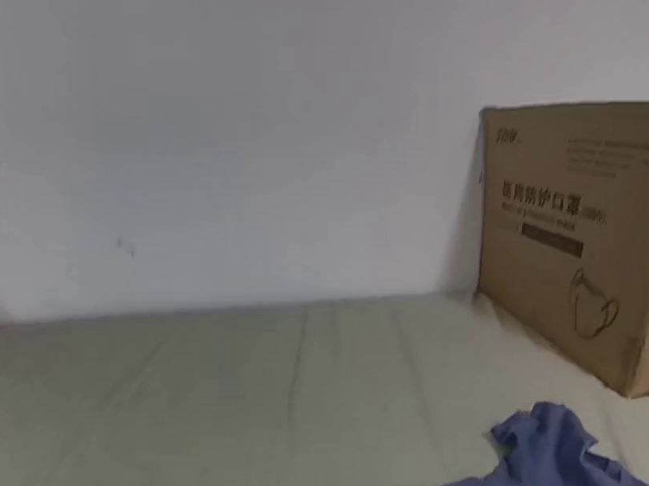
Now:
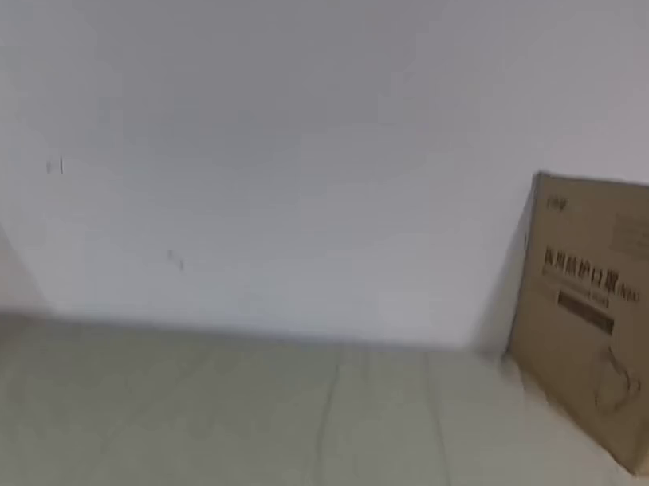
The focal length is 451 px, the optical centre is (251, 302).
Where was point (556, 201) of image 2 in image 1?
[506, 134]
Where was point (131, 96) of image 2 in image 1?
[59, 88]
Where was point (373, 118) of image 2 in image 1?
[306, 73]
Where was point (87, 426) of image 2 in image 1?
[53, 426]
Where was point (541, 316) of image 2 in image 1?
[507, 250]
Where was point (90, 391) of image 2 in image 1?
[54, 390]
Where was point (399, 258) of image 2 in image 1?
[353, 211]
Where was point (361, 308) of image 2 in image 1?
[322, 267]
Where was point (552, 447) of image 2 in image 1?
[536, 380]
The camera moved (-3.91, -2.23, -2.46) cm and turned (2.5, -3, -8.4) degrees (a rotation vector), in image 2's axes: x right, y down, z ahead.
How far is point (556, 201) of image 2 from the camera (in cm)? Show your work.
In image 1: (506, 134)
Lens distortion: too large to triangulate
Estimated depth ≈ 92.9 cm
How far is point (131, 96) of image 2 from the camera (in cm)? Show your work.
In image 1: (59, 88)
Lens distortion: too large to triangulate
Estimated depth ≈ 101.0 cm
